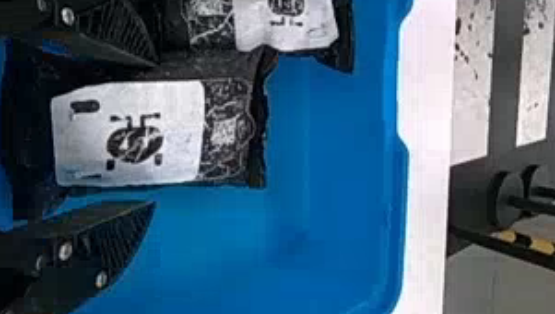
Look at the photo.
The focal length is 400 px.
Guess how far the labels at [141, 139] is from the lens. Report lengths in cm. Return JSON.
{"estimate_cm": 18.4}
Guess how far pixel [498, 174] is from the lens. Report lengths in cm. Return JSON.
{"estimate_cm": 212.8}
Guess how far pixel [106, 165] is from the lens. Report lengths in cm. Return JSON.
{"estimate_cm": 18.3}
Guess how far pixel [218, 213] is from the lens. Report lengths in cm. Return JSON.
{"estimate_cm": 27.4}
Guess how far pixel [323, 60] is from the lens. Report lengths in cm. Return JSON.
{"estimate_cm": 25.2}
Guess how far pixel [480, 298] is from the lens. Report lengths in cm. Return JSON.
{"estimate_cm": 218.1}
